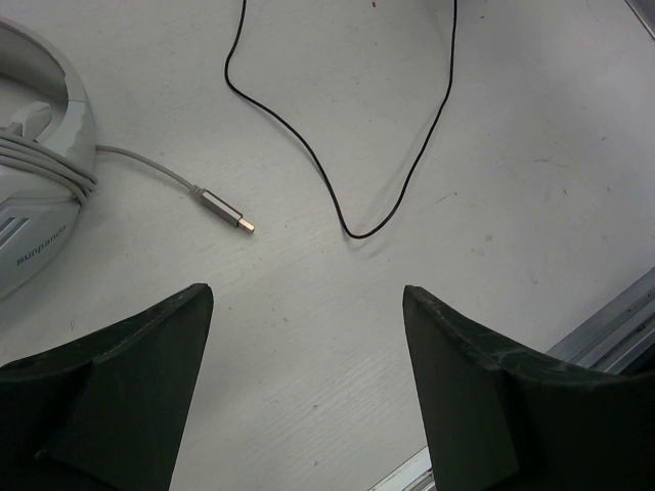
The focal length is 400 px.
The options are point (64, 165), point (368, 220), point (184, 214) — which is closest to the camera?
point (64, 165)

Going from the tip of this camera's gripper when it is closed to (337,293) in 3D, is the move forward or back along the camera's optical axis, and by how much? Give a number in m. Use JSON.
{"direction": "forward", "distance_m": 0.162}

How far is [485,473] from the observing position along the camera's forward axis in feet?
0.252

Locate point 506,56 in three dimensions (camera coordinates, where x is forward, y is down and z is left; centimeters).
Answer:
(40.3, -19.5, -18.9)

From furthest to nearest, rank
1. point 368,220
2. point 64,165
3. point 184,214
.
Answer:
point 368,220
point 184,214
point 64,165

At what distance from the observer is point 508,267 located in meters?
0.347

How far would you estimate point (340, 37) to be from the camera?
36.7cm

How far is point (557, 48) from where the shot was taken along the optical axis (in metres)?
0.420

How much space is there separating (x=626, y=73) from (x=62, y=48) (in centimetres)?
55.0

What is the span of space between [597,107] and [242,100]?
36.2 cm

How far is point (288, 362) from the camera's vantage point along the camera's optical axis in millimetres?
293

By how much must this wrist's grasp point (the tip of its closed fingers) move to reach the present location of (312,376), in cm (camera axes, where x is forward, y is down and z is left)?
(14.4, 7.7, 0.0)

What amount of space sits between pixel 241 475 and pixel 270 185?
21.0 cm

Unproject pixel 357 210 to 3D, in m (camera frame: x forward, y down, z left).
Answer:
(0.331, -0.032, -0.031)

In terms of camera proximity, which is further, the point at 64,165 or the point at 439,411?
the point at 64,165

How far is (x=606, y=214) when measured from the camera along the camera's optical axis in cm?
38.3

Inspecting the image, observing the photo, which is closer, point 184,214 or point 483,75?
point 184,214

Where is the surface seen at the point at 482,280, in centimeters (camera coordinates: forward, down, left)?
(33.9, 2.7, -13.8)

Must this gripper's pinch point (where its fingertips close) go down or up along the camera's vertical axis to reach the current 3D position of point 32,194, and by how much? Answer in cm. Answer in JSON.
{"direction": "up", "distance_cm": 4.6}

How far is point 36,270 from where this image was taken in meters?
0.244

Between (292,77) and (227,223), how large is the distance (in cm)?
14.3

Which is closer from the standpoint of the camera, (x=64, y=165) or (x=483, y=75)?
(x=64, y=165)

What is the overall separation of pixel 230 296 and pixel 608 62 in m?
0.466

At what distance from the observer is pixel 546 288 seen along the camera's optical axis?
350mm

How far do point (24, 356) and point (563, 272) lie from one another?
42.7 centimetres

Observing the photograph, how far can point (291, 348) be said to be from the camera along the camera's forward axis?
295 mm

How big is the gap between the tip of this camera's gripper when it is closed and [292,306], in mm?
156
